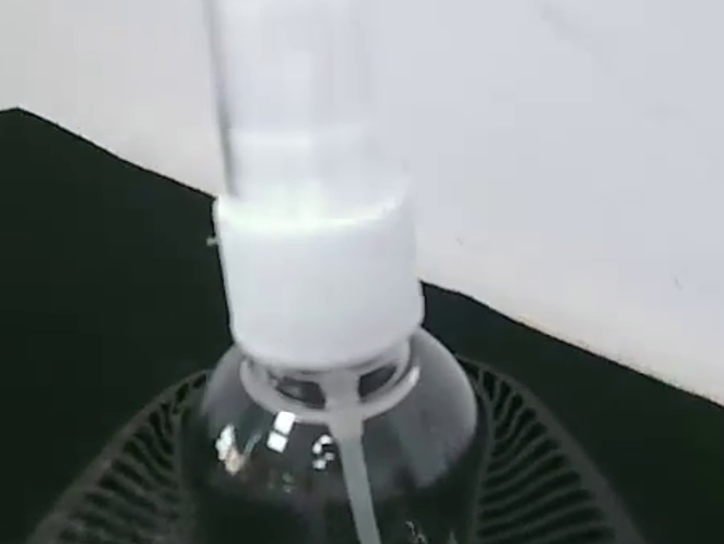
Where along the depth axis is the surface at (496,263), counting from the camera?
Seen from the camera, the surface at (496,263) lies at a depth of 0.293 m.
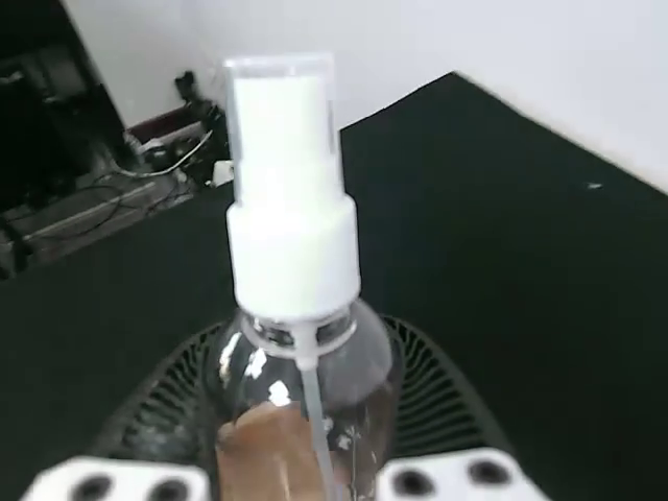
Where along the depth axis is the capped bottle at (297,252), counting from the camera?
Seen from the camera, the capped bottle at (297,252) lies at a depth of 0.086 m.
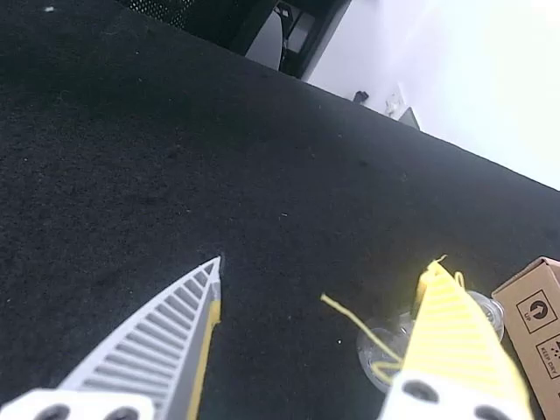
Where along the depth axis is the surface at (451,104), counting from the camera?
Seen from the camera, the surface at (451,104) lies at a depth of 1.218 m.
